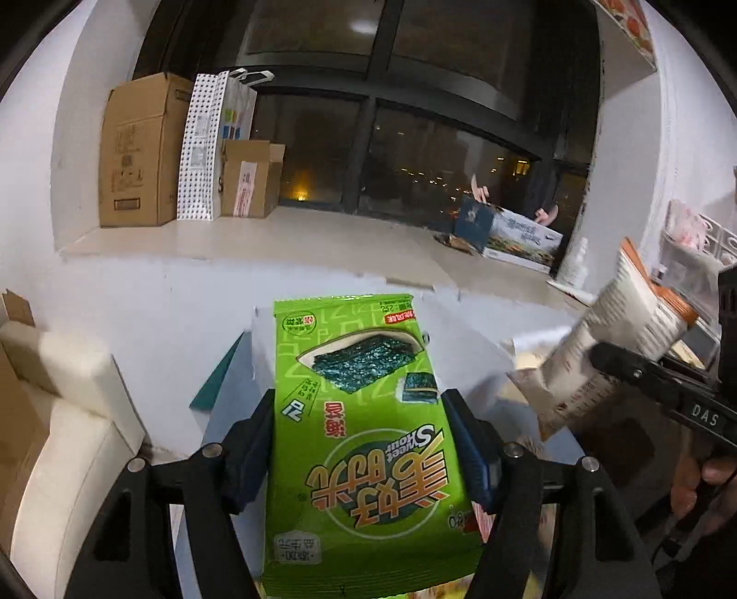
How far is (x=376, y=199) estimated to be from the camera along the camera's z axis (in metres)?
0.923

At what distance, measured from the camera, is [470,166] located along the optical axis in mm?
868

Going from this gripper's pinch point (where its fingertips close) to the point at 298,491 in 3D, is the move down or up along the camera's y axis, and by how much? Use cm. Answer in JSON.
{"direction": "down", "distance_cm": 2.3}

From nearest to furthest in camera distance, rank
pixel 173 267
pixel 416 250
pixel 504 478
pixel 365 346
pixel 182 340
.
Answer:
pixel 504 478, pixel 365 346, pixel 173 267, pixel 182 340, pixel 416 250

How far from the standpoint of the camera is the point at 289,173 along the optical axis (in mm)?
842

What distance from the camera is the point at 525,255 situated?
78.8cm

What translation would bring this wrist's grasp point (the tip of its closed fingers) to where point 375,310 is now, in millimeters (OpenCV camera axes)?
(6, -39, 10)

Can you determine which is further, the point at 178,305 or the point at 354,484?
the point at 178,305

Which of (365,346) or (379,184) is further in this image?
(379,184)

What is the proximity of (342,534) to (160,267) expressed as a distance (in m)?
0.513

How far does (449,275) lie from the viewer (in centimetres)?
54.9

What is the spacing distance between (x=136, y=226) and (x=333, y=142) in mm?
653

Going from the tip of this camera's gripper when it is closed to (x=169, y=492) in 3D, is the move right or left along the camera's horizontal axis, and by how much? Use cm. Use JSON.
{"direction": "left", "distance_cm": 5.8}

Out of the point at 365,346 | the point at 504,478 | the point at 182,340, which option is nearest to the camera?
the point at 504,478

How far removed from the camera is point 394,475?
0.087 meters

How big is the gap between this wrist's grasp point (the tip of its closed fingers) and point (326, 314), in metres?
0.043

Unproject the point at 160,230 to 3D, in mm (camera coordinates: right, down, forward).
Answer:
(-471, -207, 511)

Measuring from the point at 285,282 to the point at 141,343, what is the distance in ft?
1.228

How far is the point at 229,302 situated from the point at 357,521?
1.483 ft

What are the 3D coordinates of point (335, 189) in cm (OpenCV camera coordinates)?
(-9.6, -43.8, 88.7)

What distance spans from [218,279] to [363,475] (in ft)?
1.436

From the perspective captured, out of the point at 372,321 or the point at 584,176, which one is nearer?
the point at 372,321

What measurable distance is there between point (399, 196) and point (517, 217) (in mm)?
409

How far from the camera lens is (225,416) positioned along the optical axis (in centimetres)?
31.6

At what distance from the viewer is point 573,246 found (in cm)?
70.2

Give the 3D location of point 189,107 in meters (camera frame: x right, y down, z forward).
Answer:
(-0.418, -0.509, 0.437)

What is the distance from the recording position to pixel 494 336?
548mm
